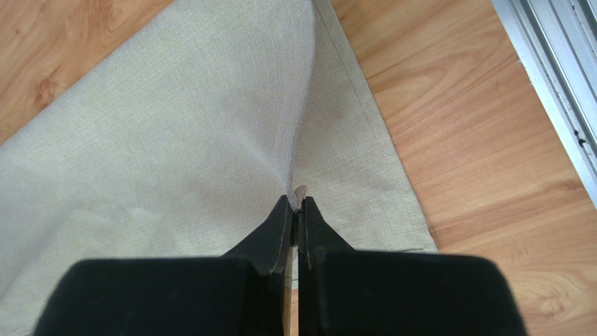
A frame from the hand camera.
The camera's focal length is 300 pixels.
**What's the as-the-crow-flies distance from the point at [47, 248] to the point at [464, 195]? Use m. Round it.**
0.45 m

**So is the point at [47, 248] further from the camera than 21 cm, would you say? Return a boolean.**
true

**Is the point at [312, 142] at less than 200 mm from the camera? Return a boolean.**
false

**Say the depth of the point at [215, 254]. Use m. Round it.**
0.30 m

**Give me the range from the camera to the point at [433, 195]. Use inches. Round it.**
9 in

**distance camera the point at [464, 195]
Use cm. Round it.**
22 cm

